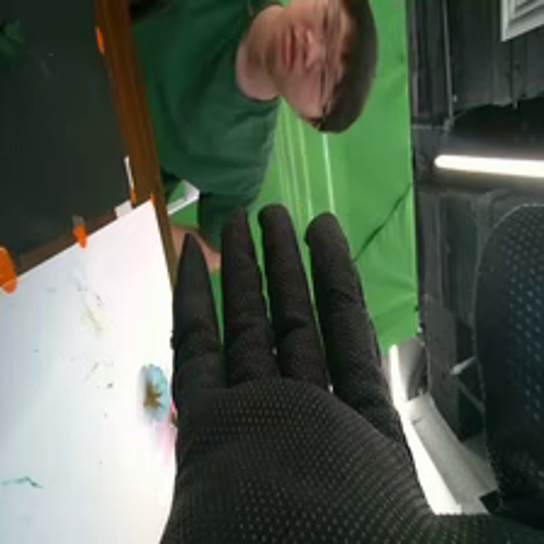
Operator: Work out how far the point at (59,83) is from the camera's viewpoint. Report lengths in inches.
Robot: 9.8
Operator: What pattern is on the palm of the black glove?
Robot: The palm is covered in rows of small, light dots.
Operator: How far is the point at (37,399) from where the picture was taken? Report lengths in inches.
Robot: 7.1
Operator: In this picture, how far from the camera is the point at (8,365)? Report lengths in inches.
Robot: 6.5
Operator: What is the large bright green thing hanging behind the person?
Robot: It is a green backdrop, like a green screen.
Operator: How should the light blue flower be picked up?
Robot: Grip it lightly so that its delicate petals aren't crushed.
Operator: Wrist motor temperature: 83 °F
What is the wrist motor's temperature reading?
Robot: The wrist motor's temperature reads 83 °F.
